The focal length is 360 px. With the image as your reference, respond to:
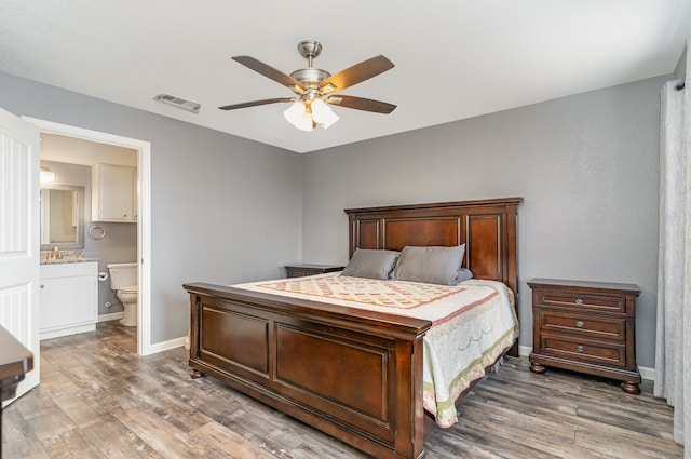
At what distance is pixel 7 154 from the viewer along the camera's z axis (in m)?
2.67

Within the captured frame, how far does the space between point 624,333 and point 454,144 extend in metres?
2.41

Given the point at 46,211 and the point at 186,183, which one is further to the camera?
the point at 46,211

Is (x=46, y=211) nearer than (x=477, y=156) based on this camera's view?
No

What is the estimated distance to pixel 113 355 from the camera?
363 cm

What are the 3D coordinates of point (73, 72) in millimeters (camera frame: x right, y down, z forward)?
(-2186, -1260, 2877)

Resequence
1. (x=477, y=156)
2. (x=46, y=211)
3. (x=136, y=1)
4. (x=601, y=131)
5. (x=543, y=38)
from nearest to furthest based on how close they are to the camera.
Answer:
(x=136, y=1)
(x=543, y=38)
(x=601, y=131)
(x=477, y=156)
(x=46, y=211)

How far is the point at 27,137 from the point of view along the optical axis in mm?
2871

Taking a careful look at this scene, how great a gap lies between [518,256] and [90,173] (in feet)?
19.4

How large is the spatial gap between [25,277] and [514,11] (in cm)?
399

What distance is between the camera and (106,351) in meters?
3.78

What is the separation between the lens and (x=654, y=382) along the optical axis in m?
2.69

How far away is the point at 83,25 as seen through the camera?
2.25m

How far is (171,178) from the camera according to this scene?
3.92 metres

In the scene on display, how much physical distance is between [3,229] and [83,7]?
5.73 feet

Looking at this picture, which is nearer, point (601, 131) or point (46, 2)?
point (46, 2)

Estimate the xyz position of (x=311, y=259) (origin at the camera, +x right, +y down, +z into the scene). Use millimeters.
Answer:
(-519, 462, 5457)

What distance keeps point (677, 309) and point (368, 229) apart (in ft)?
10.1

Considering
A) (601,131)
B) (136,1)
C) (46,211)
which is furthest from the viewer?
(46,211)

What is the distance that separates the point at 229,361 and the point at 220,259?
190cm

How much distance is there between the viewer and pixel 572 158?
338 centimetres

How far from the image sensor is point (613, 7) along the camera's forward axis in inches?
81.7

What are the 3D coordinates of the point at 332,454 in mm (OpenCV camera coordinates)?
(-76, 1265, 2014)
